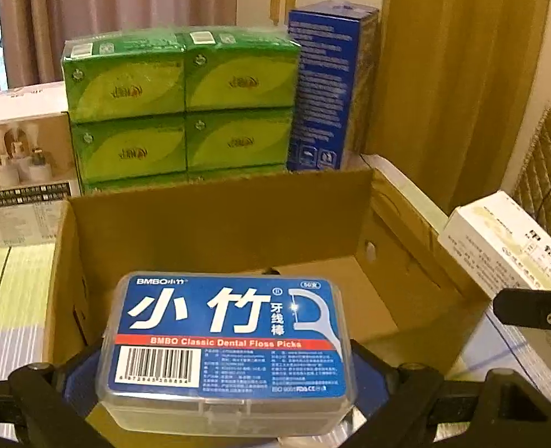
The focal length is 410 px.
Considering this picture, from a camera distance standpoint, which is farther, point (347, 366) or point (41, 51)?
point (41, 51)

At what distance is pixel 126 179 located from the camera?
0.472 meters

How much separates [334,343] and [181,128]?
38.2cm

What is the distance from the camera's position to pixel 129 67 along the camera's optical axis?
0.389 m

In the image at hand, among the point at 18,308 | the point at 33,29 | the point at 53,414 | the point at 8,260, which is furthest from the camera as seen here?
the point at 33,29

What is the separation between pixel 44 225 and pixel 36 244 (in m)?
0.033

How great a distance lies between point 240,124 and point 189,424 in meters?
0.405

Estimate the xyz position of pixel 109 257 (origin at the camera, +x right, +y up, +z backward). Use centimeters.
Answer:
(-17.0, -3.4, -40.2)

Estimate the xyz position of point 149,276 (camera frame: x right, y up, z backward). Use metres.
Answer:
(-0.043, -0.018, -0.138)

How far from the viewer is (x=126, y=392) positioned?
10.6 centimetres

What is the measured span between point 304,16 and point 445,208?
2.164 ft

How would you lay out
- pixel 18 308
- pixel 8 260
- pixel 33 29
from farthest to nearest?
pixel 33 29 > pixel 8 260 > pixel 18 308

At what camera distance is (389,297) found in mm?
446

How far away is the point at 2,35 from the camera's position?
38.20 inches

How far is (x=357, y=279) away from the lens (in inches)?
19.11

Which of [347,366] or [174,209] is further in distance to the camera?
[174,209]

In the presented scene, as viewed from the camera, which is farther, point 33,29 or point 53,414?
point 33,29

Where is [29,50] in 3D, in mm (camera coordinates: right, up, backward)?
(-747, 558, -1044)

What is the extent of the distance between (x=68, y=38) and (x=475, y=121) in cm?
118.3

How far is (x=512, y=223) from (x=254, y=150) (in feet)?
1.141

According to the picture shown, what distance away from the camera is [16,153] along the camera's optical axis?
0.396 metres

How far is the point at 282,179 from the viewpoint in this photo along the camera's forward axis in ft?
1.364

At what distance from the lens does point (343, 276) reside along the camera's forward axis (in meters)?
0.487
